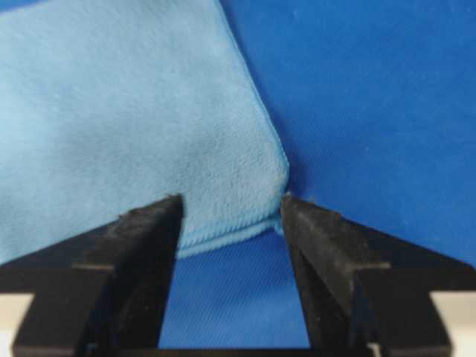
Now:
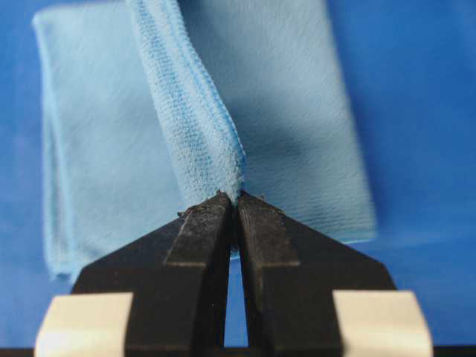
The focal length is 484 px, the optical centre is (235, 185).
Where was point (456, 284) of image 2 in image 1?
[265, 305]
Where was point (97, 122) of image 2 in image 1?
out of view
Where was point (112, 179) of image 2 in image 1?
out of view
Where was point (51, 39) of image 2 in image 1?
out of view
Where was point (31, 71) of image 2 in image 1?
out of view
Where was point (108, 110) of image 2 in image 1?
out of view
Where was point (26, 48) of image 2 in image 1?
out of view
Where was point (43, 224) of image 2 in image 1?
out of view
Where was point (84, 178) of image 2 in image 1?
out of view
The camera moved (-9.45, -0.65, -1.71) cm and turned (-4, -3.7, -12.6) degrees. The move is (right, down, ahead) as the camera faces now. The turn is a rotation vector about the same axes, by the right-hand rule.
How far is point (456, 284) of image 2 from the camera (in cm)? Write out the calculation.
Same point in image 1: (265, 305)
Lens distortion: small
Without the rotation = (265, 305) rotated by (4, 3.7, 12.6) degrees = (273, 277)
Parallax in x = 273 - 456 = -183 px
Pixels from centre = 273 - 235 = 38 px
Depth = (focal length * move right - pixels from centre * move ahead) / parallax = (484 * (-9.45) - 38 * (-1.71)) / (-183) = (-4573.8 - (-64.98)) / (-183) = -4508.82 / (-183) = 24.6 cm
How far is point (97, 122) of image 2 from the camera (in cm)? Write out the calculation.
Same point in image 1: out of view, so can't triangulate
Estimated depth ≈ 25.5 cm
